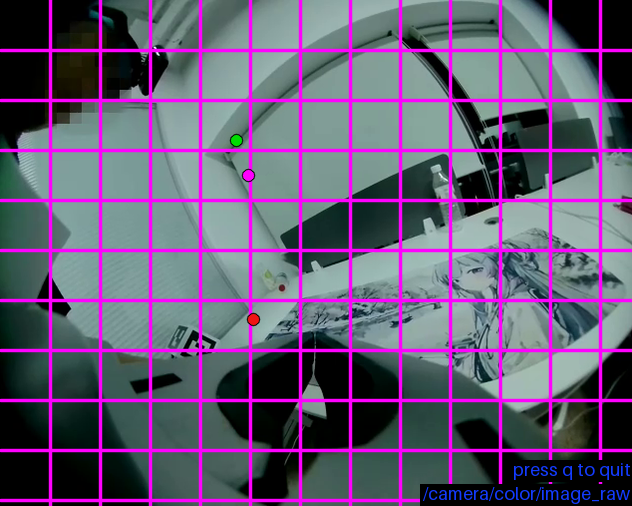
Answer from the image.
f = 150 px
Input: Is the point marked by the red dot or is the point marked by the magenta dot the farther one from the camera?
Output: the point marked by the magenta dot
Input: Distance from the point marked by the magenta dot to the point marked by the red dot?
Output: 877 mm
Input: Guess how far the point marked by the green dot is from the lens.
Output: 824 mm
